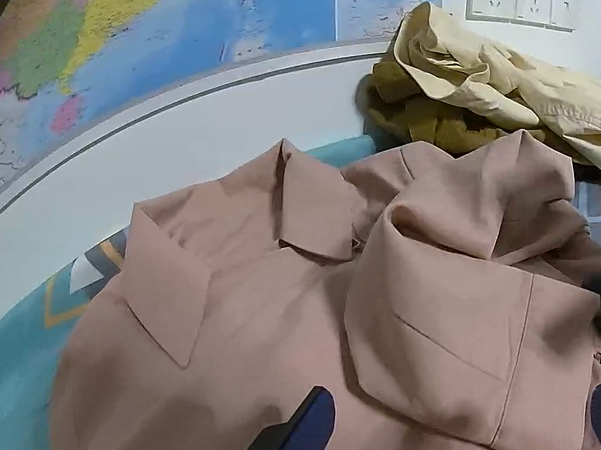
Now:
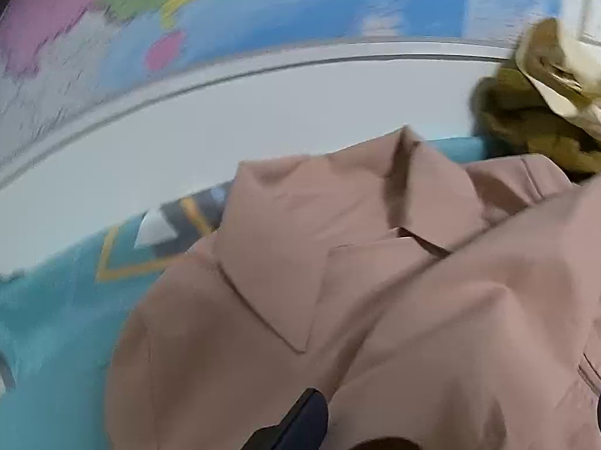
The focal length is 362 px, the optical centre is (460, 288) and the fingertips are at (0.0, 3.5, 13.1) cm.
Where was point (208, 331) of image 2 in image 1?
[115, 359]
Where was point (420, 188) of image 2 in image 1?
[293, 197]
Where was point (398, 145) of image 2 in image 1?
[278, 159]
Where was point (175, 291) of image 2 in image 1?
[91, 328]
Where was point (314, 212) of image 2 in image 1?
[208, 236]
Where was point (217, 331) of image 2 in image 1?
[122, 358]
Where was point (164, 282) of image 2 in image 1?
[83, 321]
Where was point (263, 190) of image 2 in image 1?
[158, 225]
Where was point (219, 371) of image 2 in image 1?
[123, 391]
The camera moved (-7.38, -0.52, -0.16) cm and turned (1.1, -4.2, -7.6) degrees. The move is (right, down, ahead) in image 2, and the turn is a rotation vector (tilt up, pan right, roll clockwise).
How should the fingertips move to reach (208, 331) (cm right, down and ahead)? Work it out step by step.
In image 1: (115, 359)
Lens distortion: too large to triangulate
Depth by eye ≈ 16.9 cm
Right of the camera ≈ -14.4 cm
Down from the camera ≈ 2.5 cm
Offset = (right, down, depth) - fingertips = (-14.4, 2.5, 16.9) - (0.0, 3.5, 13.1) = (-14.4, -1.0, 3.8) cm
Is that point where the fingertips would close? no
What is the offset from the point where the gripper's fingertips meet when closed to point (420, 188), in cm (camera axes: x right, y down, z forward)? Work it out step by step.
In image 1: (293, 197)
Lens distortion: too large to triangulate
Depth by eye ≈ 28.3 cm
Right of the camera ≈ -3.2 cm
Down from the camera ≈ -8.1 cm
Offset = (right, down, depth) - fingertips = (-3.2, -8.1, 28.3) - (0.0, 3.5, 13.1) = (-3.2, -11.6, 15.2) cm
Is that point where the fingertips would close? no
